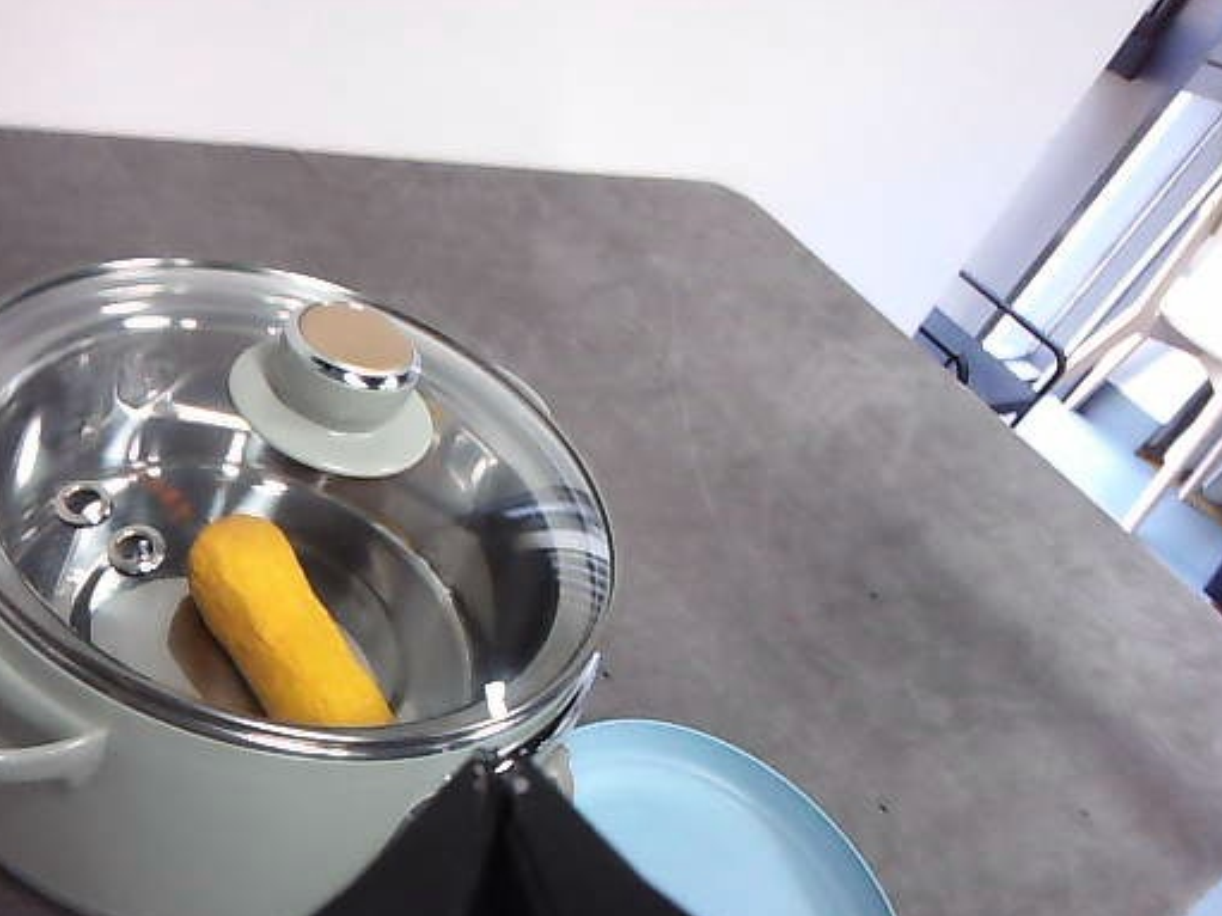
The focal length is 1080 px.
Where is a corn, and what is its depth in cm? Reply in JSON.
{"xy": [285, 623], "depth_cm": 40.9}
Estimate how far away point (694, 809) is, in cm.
51.3
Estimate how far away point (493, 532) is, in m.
0.457
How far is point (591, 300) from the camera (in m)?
0.858
